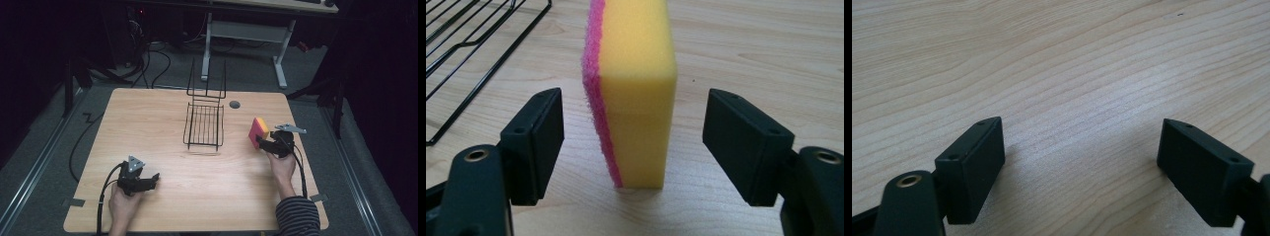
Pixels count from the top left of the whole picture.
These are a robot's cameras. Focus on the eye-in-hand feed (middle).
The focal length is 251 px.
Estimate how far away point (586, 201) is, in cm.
15.9
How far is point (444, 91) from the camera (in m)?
0.23
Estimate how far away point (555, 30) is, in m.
0.27
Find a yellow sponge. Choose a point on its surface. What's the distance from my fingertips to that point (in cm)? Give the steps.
Where the fingertips would meet: at (633, 112), depth ≈ 11.2 cm
Yellow sponge: at (638, 75), depth ≈ 7.5 cm
Forward = object depth − fingertip depth = 7.5 − 11.2 = -3.7 cm
Right of the fingertips ≈ -0.2 cm
Down from the fingertips ≈ -1.3 cm
Total distance = √(forward² + right² + down²) = √((-3.7)² + (-0.2)² + (-1.3)²) = 3.9 cm
